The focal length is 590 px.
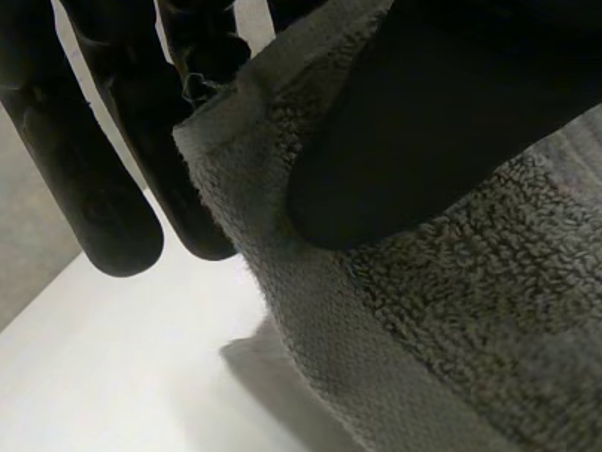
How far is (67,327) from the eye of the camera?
476mm

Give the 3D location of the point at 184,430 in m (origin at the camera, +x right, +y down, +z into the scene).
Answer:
(-0.059, 0.102, 0.284)

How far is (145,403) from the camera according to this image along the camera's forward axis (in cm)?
32.4

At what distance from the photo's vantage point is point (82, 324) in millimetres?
462

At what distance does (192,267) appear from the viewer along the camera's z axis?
1.374 feet

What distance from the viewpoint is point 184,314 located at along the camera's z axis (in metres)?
0.374

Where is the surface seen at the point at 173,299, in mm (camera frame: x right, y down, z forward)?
(-88, 50, 398)

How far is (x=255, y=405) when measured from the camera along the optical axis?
10.49 inches

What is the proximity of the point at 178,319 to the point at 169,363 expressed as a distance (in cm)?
3.9

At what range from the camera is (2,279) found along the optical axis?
0.567 metres

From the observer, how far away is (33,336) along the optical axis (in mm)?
507

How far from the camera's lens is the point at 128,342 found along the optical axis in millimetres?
390

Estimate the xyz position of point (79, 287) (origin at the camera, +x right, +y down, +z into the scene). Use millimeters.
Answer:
(-203, 56, 526)
